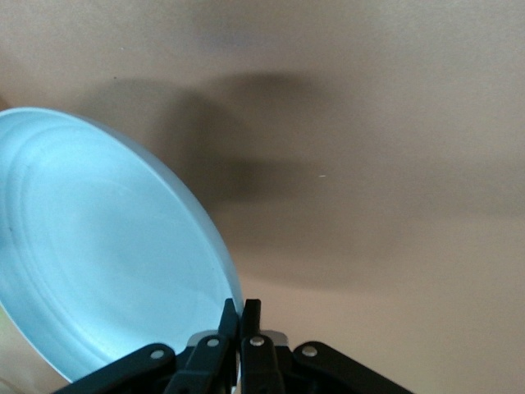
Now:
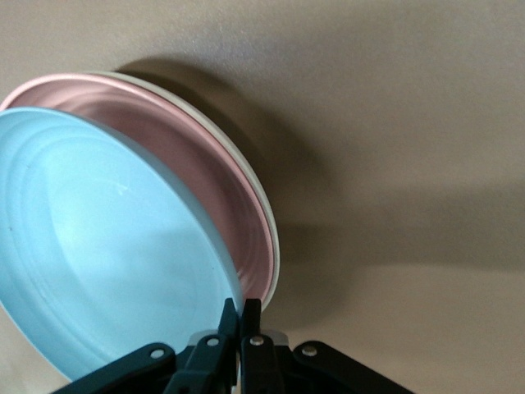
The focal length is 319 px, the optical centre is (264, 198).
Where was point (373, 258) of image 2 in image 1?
hidden
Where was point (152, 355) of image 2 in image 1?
on the gripper
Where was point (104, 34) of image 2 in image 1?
out of view
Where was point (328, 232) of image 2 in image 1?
hidden
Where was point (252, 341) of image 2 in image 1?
on the gripper
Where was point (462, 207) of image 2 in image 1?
hidden
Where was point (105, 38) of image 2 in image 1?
out of view
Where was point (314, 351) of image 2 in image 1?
on the gripper
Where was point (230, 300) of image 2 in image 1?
on the gripper
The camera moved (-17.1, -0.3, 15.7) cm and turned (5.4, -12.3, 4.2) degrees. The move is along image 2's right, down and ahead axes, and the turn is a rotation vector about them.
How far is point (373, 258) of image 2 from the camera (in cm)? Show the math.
Match in image 1: hidden, so can't triangulate
Depth by eye ≈ 19.2 cm
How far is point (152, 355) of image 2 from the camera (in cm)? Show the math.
Match in image 1: it moves with the camera, so can't triangulate
Depth by eye ≈ 10.6 cm
